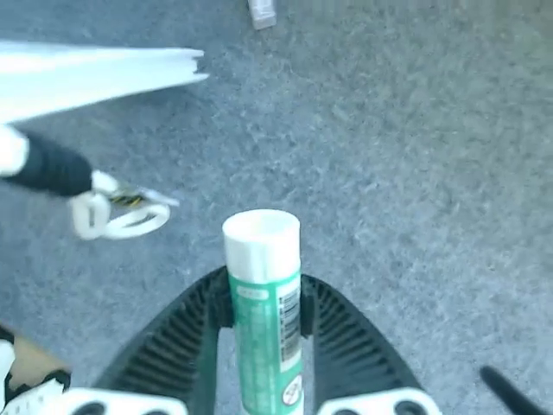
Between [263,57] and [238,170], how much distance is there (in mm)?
86

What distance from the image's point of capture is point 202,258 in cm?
28.7

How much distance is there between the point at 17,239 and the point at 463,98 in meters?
0.347

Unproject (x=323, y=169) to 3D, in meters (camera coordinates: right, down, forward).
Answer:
(0.027, -0.028, 0.287)

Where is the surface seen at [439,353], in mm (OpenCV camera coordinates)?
(110, 105, 284)

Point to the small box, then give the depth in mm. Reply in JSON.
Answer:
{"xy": [261, 13], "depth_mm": 288}

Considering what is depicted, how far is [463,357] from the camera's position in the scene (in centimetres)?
28.3

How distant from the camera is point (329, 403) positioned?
79mm

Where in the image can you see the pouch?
[96,73]

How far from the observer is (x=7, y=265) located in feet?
0.958

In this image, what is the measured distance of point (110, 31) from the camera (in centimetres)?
29.4

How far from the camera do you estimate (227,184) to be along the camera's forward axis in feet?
0.941

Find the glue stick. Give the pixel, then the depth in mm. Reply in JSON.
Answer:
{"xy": [263, 303], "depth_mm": 113}

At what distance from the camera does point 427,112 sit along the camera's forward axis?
287 millimetres

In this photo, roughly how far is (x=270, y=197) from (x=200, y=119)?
7.8cm

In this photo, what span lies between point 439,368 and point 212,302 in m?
0.234

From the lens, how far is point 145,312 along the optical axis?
0.289 m
